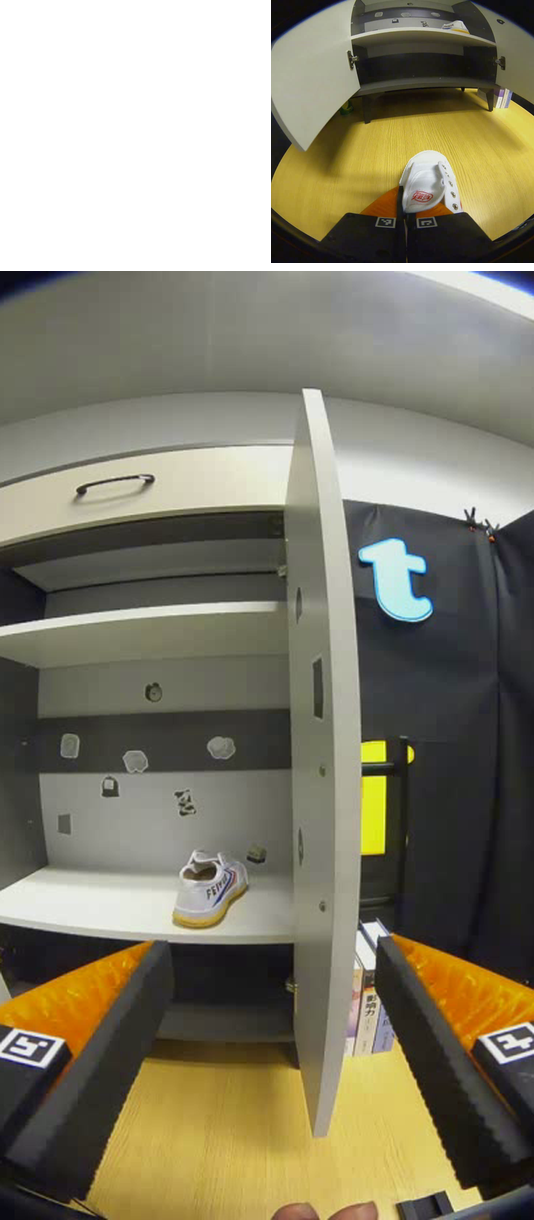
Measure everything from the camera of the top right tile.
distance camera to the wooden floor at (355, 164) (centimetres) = 24.7
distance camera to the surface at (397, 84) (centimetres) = 28.5
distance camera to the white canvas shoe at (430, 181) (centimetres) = 13.5
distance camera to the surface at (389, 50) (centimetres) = 40.4
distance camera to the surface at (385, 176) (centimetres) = 21.9
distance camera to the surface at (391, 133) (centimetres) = 32.1
